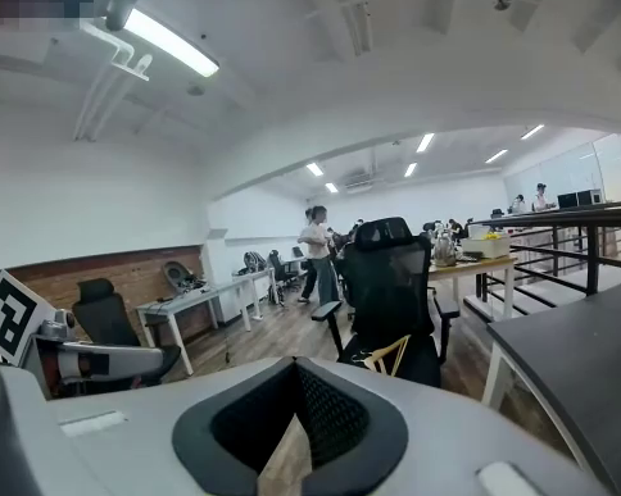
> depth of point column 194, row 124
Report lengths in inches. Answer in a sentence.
From where the picture was taken, point column 194, row 124 is about 96.9 inches away.
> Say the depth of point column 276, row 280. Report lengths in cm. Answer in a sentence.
Point column 276, row 280 is at a depth of 479.8 centimeters.
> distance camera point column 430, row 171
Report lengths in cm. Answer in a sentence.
Point column 430, row 171 sits 532.5 centimeters from the camera.
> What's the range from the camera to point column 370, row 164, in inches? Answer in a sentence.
The distance from the camera to point column 370, row 164 is 224.3 inches.
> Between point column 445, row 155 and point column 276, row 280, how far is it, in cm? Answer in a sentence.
The actual distance between point column 276, row 280 and point column 445, row 155 is close to 616.5 centimeters.
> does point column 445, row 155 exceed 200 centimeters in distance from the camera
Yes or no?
yes
